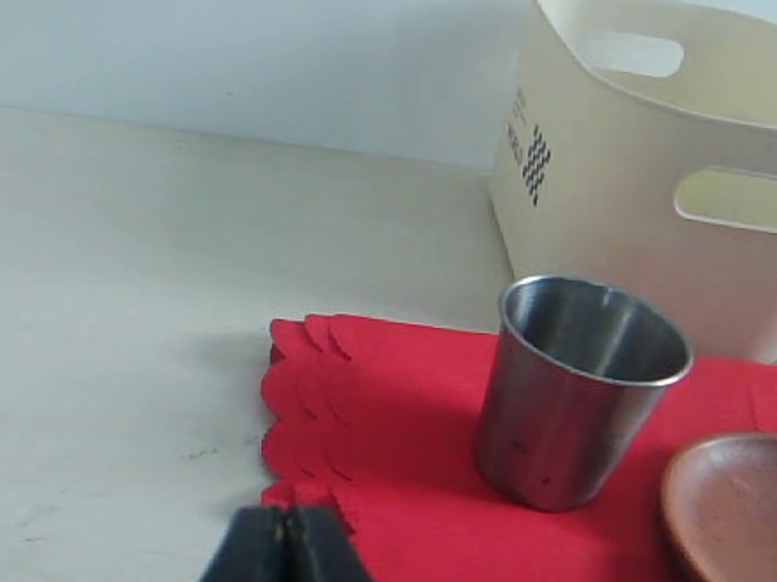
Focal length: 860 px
If the cup swapped spots with whatever lies at the centre of the frame, would the cup head right or left?
Answer: left
Dragging the cup to the right in the image: away from the centre or toward the centre?
Answer: away from the centre
